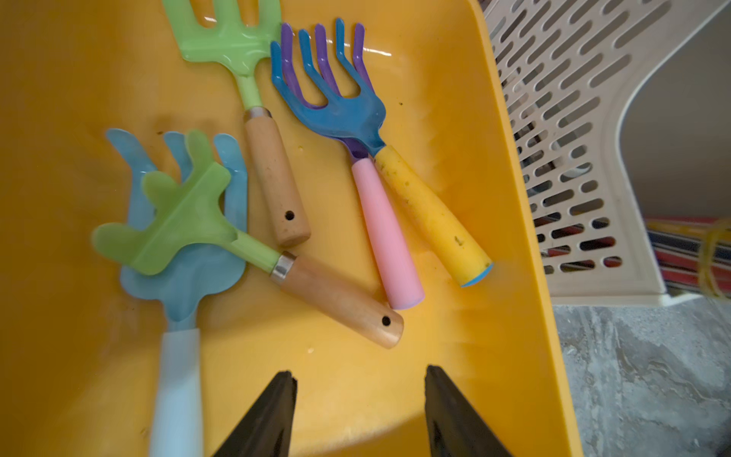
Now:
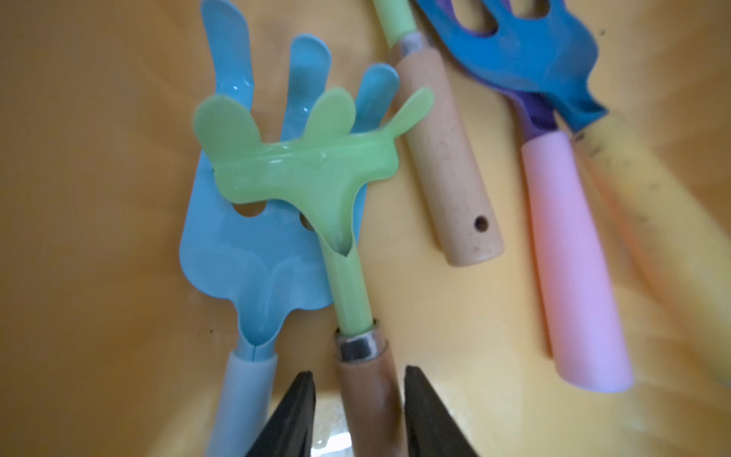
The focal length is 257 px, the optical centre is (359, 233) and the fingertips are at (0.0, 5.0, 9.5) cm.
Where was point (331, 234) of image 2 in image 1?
[221, 236]
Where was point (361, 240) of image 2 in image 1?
[248, 226]
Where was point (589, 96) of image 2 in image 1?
[379, 138]
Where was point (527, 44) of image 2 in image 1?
[348, 111]
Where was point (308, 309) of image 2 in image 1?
[217, 292]
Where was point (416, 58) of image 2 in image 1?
[255, 121]
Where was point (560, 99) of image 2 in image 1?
[362, 141]
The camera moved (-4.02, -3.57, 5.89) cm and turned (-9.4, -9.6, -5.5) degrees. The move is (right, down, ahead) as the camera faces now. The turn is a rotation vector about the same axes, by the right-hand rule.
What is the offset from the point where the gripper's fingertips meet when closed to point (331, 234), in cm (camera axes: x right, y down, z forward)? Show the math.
In image 1: (221, 236)
Lens distortion: small
With the camera's turn undone = (221, 236) rotated by (9.4, 9.6, 5.5) degrees = (273, 184)
Disparity in x = 273 − 331 = -58 px
Pixels from centre = 273 − 359 = -86 px
Depth = (focal length × move right − pixels from centre × move ahead) / disparity = (257 × (-4.02) − (-86) × 5.89) / (-58) = (-1033.14 − (-506.54)) / (-58) = -526.6 / (-58) = 9.1 cm
Right of the camera = (x − centre x) × depth / focal length = (331 − 359) × 9.1 / 257 = -1.0 cm
Down from the camera = (y − centre y) × depth / focal length = (234 − 233) × 9.1 / 257 = 0.0 cm
Offset = (right, down, depth) − fingertips = (-1.0, 0.0, 9.1) − (0.0, 5.0, 9.5) = (-1.0, -5.0, -0.4) cm
Between the fingers? no
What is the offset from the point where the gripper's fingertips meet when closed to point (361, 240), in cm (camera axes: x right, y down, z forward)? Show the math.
In image 1: (248, 226)
Lens distortion: small
With the camera's turn undone = (248, 226) rotated by (9.4, 9.6, 5.5) degrees = (297, 176)
Disparity in x = 297 − 361 = -64 px
Pixels from centre = 297 − 359 = -62 px
Depth = (focal length × move right − pixels from centre × move ahead) / disparity = (257 × (-4.02) − (-62) × 5.89) / (-64) = (-1033.14 − (-365.18)) / (-64) = -667.96 / (-64) = 10.4 cm
Right of the camera = (x − centre x) × depth / focal length = (361 − 359) × 10.4 / 257 = 0.1 cm
Down from the camera = (y − centre y) × depth / focal length = (240 − 233) × 10.4 / 257 = 0.3 cm
Offset = (right, down, depth) − fingertips = (0.1, 0.3, 10.4) − (0.0, 5.0, 9.5) = (0.1, -4.7, 0.9) cm
Between the fingers? no
